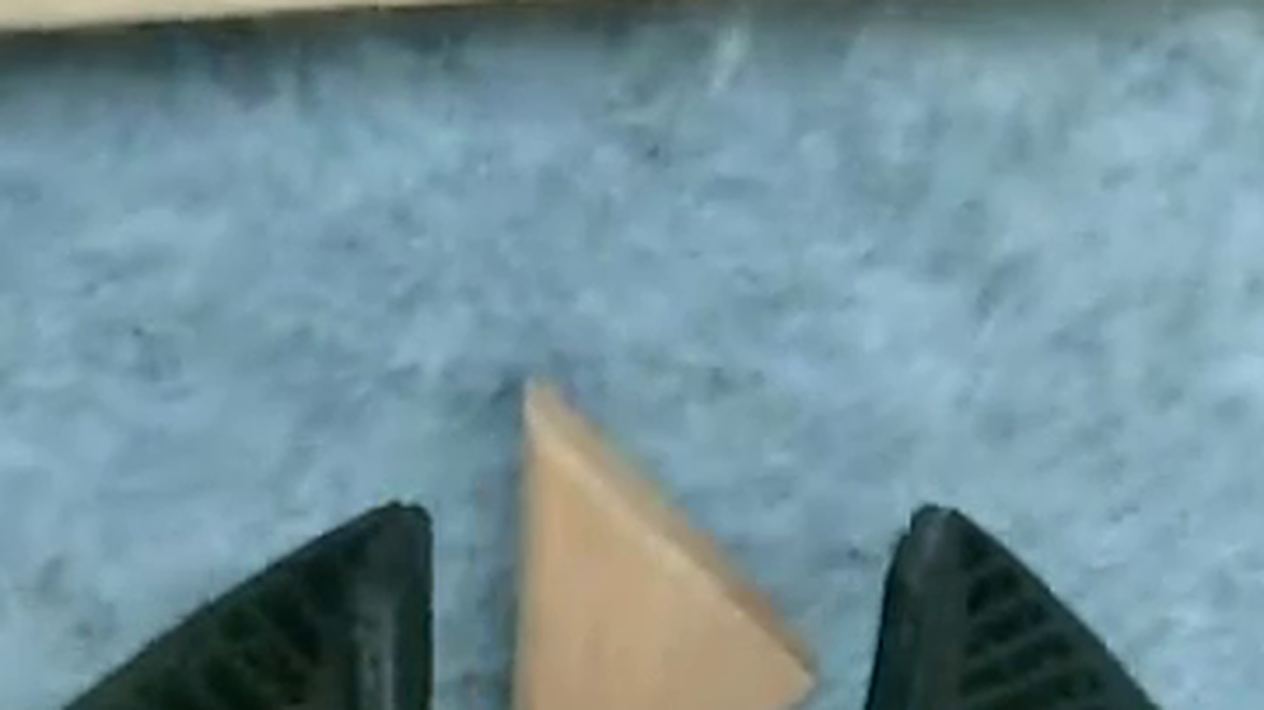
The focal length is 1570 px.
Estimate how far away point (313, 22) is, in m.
0.113
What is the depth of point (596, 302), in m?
0.122
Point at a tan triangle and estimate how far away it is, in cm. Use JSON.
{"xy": [632, 641], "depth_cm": 12.9}
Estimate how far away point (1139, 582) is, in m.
0.131
